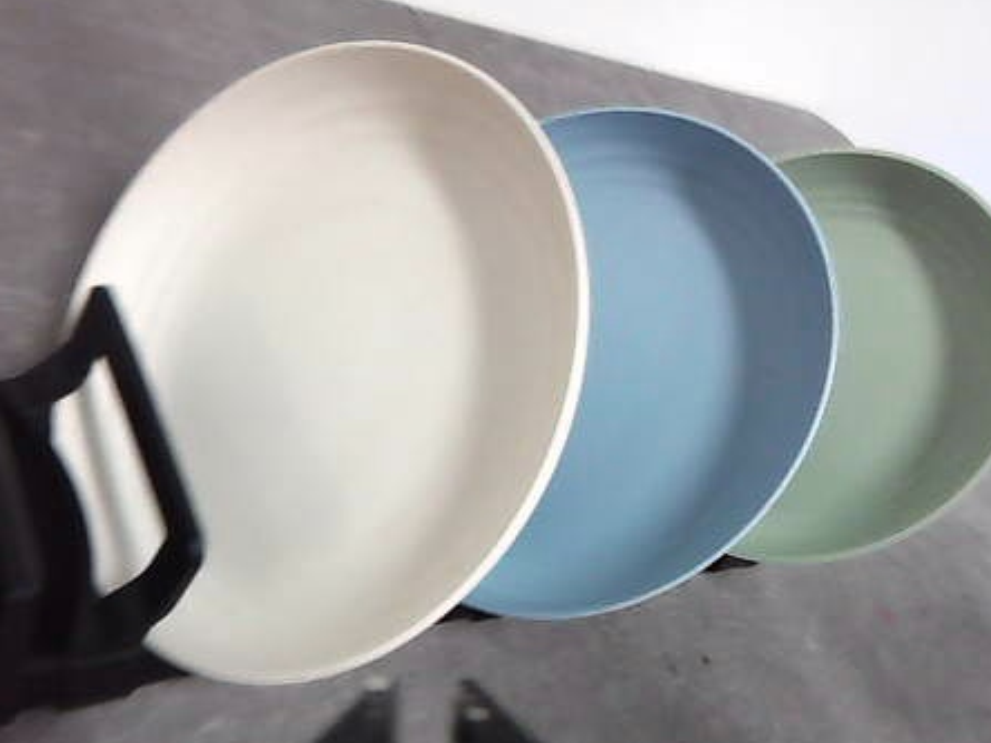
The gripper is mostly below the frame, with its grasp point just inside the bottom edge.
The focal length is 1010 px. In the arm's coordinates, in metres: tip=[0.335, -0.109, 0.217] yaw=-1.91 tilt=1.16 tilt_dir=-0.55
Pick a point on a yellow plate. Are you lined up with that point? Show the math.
Yellow plate: pixel (342, 375)
Spot straight below the gripper: below the image
Offset right in the image ~ 0.018 m
Offset up in the image ~ 0.192 m
Image right, in the arm's axes = (cos(yaw), sin(yaw)) = (cos(-1.91), sin(-1.91)) = (-0.333, -0.943)
Image up, in the arm's axes = (-sin(yaw), cos(yaw)) = (0.943, -0.333)
Move = offset right * image right + offset up * image up = 0.018 * (-0.333, -0.943) + 0.192 * (0.943, -0.333) = (0.175, -0.081) m
New position = tip + move = (0.335, -0.109) + (0.175, -0.081) = (0.510, -0.190) m
Distance to move = sqrt(0.175**2 + (-0.081)**2) = 0.193 m
Lined up (within 0.02 m)? 0.193 >= 0.02, so no
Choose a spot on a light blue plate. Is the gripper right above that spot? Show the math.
Light blue plate: pixel (699, 353)
Spot straight below the gripper: below the image
Offset right in the image ~ 0.143 m
Offset up in the image ~ 0.229 m
Image right, in the arm's axes = (cos(yaw), sin(yaw)) = (cos(-1.91), sin(-1.91)) = (-0.333, -0.943)
Image up, in the arm's axes = (-sin(yaw), cos(yaw)) = (0.943, -0.333)
Move = offset right * image right + offset up * image up = 0.143 * (-0.333, -0.943) + 0.229 * (0.943, -0.333) = (0.168, -0.211) m
New position = tip + move = (0.335, -0.109) + (0.168, -0.211) = (0.503, -0.320) m
Distance to move = sqrt(0.168**2 + (-0.211)**2) = 0.270 m
Lined up (within 0.02 m)? 0.270 >= 0.02, so no
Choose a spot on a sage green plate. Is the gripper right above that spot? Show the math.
Sage green plate: pixel (911, 331)
Spot straight below the gripper: below the image
Offset right in the image ~ 0.277 m
Offset up in the image ~ 0.312 m
Image right, in the arm's axes = (cos(yaw), sin(yaw)) = (cos(-1.91), sin(-1.91)) = (-0.333, -0.943)
Image up, in the arm's axes = (-sin(yaw), cos(yaw)) = (0.943, -0.333)
Move = offset right * image right + offset up * image up = 0.277 * (-0.333, -0.943) + 0.312 * (0.943, -0.333) = (0.202, -0.365) m
New position = tip + move = (0.335, -0.109) + (0.202, -0.365) = (0.537, -0.474) m
Distance to move = sqrt(0.202**2 + (-0.365)**2) = 0.417 m
Lined up (within 0.02 m)? 0.417 >= 0.02, so no
